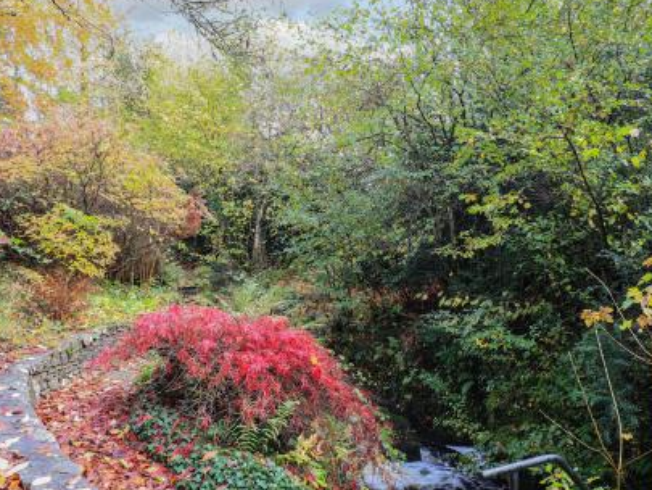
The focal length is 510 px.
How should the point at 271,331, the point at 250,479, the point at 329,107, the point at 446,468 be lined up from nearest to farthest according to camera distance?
the point at 250,479 < the point at 271,331 < the point at 446,468 < the point at 329,107

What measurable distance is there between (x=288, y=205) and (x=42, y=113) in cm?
516

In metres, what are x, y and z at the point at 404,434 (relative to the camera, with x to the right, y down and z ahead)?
(1.11, 2.64, 6.81)

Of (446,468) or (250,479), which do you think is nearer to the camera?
(250,479)

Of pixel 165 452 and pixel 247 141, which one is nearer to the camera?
pixel 165 452

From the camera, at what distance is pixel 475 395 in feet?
22.1

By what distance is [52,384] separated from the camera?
576cm

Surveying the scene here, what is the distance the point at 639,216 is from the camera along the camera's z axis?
4532 mm

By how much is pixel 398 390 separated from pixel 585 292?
11.4ft

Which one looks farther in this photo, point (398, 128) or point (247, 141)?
point (247, 141)

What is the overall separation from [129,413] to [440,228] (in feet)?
15.9

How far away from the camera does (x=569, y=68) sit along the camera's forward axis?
5.49 metres

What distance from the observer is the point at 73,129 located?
922cm

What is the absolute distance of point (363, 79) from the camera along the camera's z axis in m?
7.76

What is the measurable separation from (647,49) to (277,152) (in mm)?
8752

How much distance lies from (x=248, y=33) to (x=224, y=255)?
349 inches

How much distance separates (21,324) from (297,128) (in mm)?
7131

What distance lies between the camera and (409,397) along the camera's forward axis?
7514 mm

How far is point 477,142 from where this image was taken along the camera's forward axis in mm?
6220

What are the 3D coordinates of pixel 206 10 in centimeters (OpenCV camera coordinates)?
(-106, -209, 494)

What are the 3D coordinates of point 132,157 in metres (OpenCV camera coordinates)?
(-3.51, -1.55, 9.82)

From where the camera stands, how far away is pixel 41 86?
12.2 m

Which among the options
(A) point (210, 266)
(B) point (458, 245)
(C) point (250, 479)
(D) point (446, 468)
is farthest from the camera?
(A) point (210, 266)
